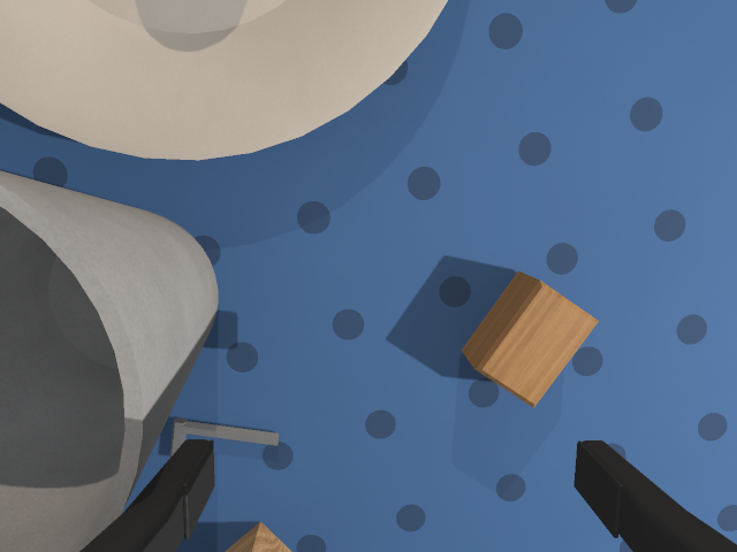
The spot at (181, 271) appears at a camera distance of 5 inches.
From the lens, the cup at (75, 354) is about 7 inches away.
From the lens, the block at (527, 338) is about 6 inches away.
